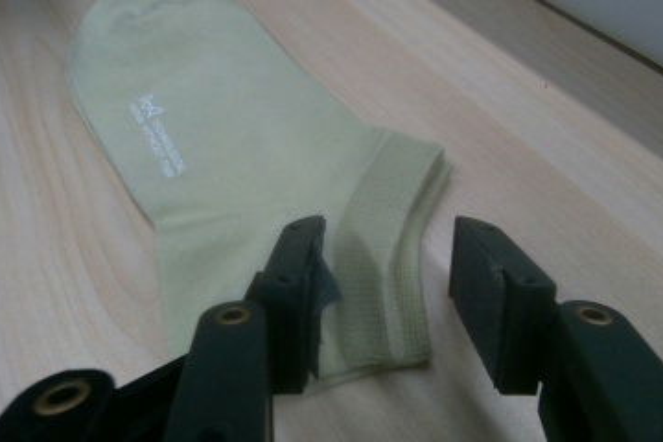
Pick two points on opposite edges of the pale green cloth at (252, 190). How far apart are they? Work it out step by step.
Actual size: about 11.0 cm
Endpoints: (123, 177), (430, 208)
Size in the image = sqrt((430 - 123)^2 + (208 - 177)^2) = 309 px
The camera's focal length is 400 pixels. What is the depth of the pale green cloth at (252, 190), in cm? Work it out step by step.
Distance from the camera = focal length * actual size / size in the image = 400 * 11.0 / 309 = 14.2 cm
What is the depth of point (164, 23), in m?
0.184
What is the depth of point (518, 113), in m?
0.144
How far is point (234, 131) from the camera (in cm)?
15.1
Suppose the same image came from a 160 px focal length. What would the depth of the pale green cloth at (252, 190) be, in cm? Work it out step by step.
Distance from the camera = focal length * actual size / size in the image = 160 * 11.0 / 309 = 5.7 cm
